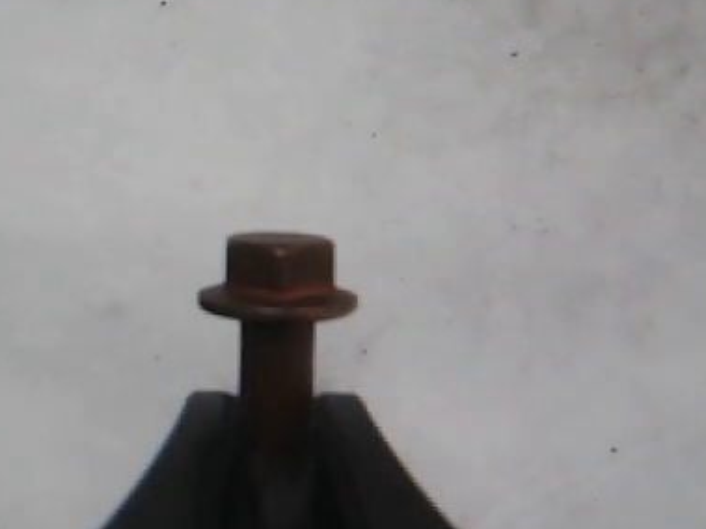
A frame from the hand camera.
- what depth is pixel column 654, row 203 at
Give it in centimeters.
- About 30 cm
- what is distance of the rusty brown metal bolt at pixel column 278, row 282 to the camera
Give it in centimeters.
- About 11 cm
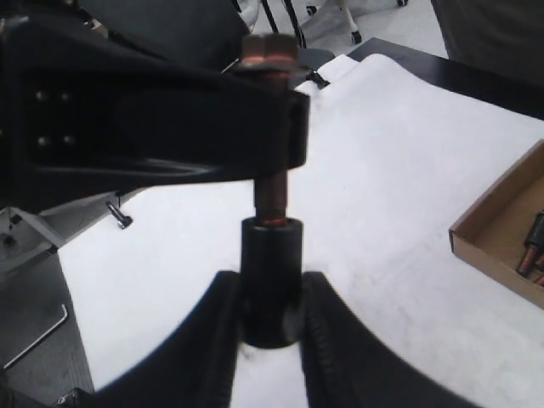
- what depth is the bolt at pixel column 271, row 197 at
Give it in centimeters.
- About 11 cm
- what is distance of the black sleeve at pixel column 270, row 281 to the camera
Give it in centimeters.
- About 11 cm
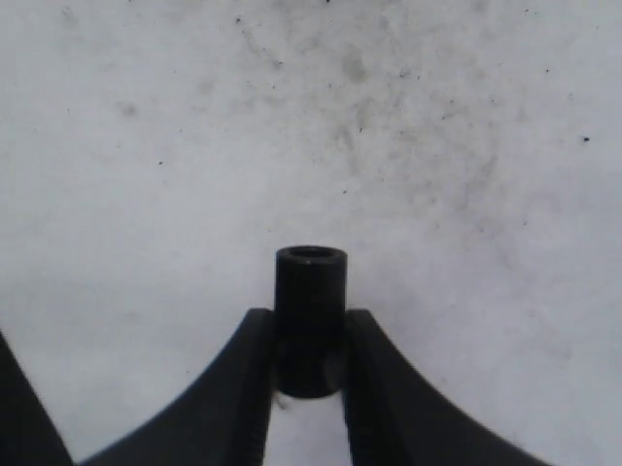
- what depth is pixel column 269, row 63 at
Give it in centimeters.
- About 28 cm
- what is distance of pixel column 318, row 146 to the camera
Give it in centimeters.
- About 29 cm
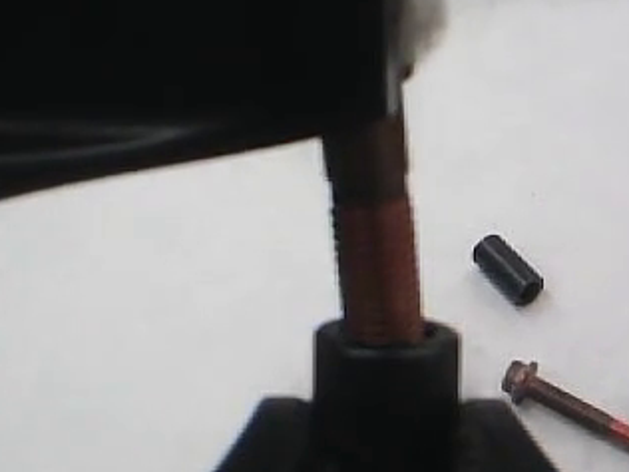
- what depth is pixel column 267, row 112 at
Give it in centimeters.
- About 9 cm
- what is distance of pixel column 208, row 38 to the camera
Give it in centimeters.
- About 9 cm
